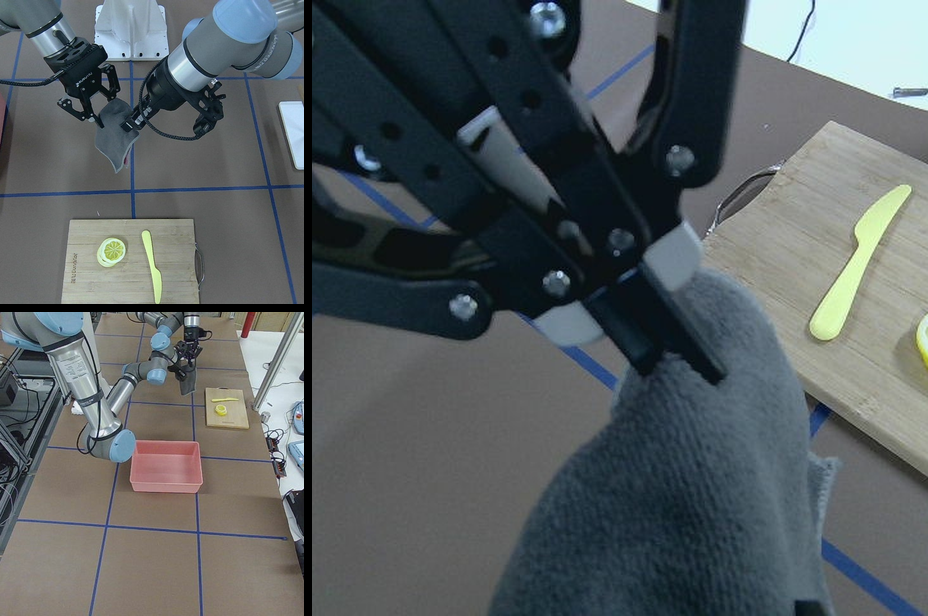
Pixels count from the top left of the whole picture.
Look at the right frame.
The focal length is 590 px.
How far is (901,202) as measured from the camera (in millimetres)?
487

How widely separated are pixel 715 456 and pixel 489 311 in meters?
0.071

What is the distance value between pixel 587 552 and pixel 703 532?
1.19 inches

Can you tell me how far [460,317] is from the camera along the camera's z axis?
128 mm

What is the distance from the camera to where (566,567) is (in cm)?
15.2

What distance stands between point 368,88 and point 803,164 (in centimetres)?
49.0

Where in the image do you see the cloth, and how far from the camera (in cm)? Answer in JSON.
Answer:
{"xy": [692, 488], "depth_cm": 15.2}

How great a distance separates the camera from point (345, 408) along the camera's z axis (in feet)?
1.593

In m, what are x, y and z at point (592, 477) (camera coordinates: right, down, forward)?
(-0.007, 0.046, 0.163)

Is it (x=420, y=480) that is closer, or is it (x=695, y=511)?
(x=695, y=511)

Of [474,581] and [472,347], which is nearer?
[474,581]

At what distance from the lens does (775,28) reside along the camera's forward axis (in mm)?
859

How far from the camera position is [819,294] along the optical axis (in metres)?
0.452

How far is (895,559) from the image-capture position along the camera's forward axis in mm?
356

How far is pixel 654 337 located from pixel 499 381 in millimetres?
350

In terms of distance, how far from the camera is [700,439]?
157 mm

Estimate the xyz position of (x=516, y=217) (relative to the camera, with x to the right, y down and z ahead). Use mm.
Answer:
(-20, -17, 115)

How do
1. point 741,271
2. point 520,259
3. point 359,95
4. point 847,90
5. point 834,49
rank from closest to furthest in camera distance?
point 359,95, point 520,259, point 741,271, point 847,90, point 834,49
